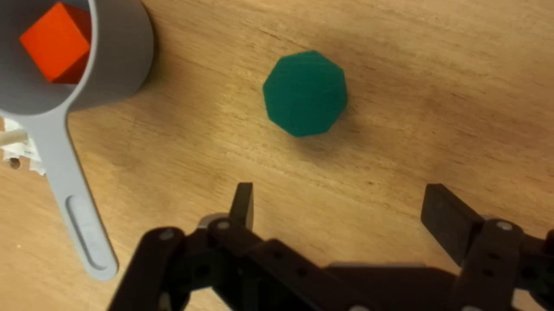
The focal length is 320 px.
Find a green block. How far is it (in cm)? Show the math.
Position in the image: (304, 94)
Opposite edges: (280, 127), (329, 60)
Span in pixels = √((329 − 280)² + (127 − 60)²) = 83 px
Real span ≈ 3.7 cm
Depth = focal length × real span / span in pixels = 320 × 3.7 / 83 = 14.3 cm
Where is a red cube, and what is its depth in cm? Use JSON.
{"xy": [56, 43], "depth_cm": 16.3}
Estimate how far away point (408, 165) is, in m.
0.179
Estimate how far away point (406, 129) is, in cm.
17.5
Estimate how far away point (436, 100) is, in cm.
17.0
